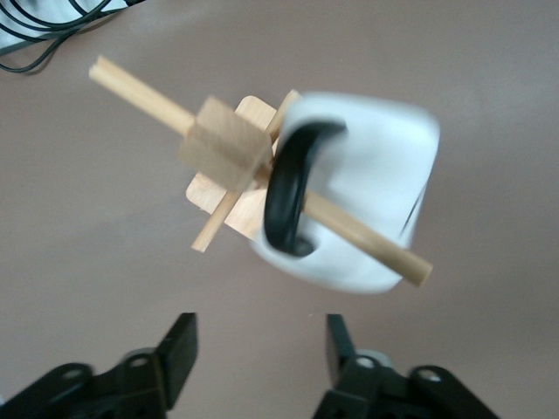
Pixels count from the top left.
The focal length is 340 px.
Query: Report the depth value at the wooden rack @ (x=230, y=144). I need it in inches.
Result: 4.7
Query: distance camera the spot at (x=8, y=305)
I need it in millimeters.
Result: 469
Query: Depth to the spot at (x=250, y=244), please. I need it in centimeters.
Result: 46.2
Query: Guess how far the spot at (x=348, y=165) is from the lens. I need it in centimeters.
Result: 16.7
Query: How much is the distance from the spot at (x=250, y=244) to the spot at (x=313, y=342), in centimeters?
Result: 16.3
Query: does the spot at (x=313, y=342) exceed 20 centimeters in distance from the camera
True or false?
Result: True
